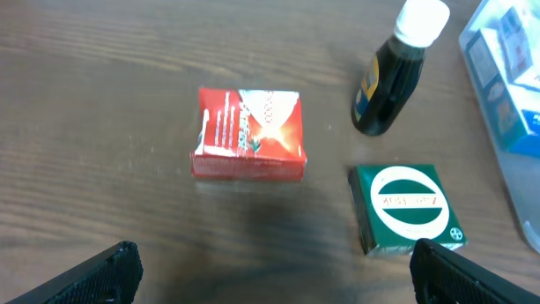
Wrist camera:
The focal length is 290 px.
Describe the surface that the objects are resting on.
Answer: The objects are on a dark brown surface with a wood-grain look.
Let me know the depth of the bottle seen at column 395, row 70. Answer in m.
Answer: 0.215
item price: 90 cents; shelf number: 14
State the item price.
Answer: 90 cents
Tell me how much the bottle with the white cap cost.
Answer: I can't tell what the bottle cost from the photo.
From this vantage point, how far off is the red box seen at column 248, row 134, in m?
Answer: 0.215
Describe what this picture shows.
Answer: A red box, a green box and a dark bottle with a white cap stand on a wooden-looking surface, with a light blue container holding blue and white boxes at the right and two black gripper fingers at the bottom.
